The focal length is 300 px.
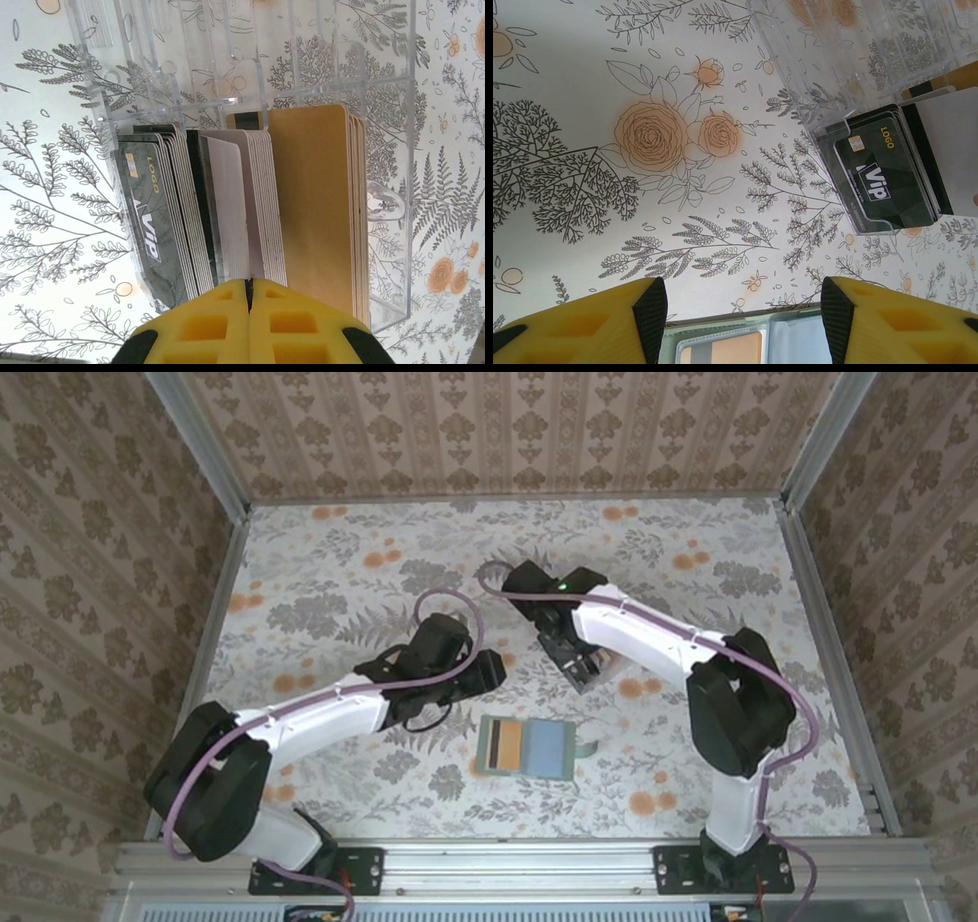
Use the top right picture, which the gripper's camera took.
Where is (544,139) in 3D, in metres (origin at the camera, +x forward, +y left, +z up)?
(0.137, 0.091, 0.020)

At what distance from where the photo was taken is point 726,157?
0.19 m

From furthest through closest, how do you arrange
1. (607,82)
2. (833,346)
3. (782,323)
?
(782,323) → (607,82) → (833,346)

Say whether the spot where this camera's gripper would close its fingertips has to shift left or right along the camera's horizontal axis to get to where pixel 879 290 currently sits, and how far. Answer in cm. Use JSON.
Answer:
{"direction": "right", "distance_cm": 3.5}

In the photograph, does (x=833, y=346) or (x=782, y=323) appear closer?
(x=833, y=346)

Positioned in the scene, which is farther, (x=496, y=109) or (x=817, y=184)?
(x=817, y=184)

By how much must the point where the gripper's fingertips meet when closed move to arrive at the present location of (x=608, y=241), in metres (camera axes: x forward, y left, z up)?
(0.055, 0.067, 0.005)

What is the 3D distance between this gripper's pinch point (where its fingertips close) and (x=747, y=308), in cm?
10.5

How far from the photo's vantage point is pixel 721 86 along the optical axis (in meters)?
0.19

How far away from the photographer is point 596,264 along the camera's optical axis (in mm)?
145

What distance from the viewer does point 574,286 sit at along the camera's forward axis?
0.14m

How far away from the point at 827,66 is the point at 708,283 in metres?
0.19

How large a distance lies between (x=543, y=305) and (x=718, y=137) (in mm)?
124

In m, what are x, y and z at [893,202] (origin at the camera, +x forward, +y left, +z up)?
(0.214, -0.113, -0.014)

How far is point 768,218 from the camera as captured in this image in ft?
0.66

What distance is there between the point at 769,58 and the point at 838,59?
0.246 feet

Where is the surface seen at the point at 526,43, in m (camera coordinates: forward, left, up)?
(0.135, 0.098, 0.064)

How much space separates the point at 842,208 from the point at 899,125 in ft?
0.26

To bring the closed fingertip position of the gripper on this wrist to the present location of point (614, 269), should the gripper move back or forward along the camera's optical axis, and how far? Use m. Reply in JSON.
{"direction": "forward", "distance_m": 0.055}

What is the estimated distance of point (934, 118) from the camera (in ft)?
0.63

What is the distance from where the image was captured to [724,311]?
0.18 m

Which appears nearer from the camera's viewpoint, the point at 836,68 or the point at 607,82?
the point at 607,82

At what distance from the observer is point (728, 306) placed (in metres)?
0.18

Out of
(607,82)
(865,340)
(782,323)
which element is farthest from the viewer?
(782,323)

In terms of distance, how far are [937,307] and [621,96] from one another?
0.519ft

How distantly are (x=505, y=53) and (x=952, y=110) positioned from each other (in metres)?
0.25

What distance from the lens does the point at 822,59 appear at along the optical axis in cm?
23.7
